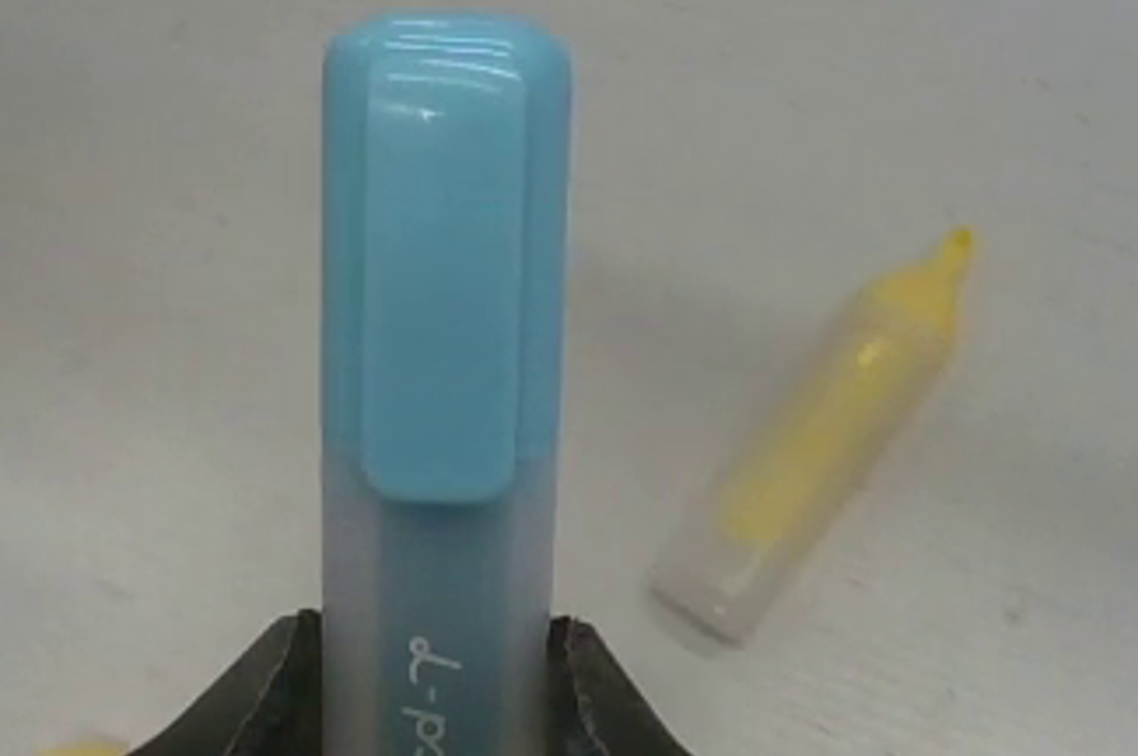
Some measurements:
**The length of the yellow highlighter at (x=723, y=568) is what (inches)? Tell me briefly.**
Estimated 4.1 in.

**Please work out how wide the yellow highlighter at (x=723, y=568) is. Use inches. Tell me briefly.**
That'd be about 0.9 in.

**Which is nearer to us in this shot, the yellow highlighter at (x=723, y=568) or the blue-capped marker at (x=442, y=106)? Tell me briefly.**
The blue-capped marker, by the look of it.

